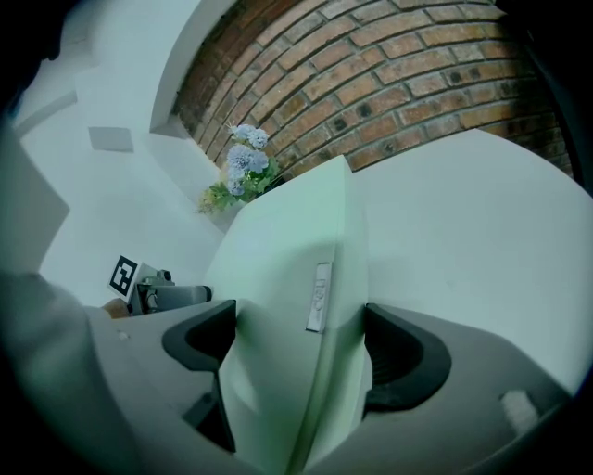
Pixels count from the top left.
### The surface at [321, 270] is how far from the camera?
7.9 centimetres

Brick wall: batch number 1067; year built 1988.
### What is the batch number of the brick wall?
1067

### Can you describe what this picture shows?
A fisheye view of two gripper jaws around a pale green, flat-sided object with a small label, with a white surface, blue flowers and a brick wall beyond.

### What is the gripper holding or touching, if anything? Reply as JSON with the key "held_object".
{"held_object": "pale green flat-sided object with a small label"}

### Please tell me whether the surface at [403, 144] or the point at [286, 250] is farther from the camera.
the surface at [403, 144]

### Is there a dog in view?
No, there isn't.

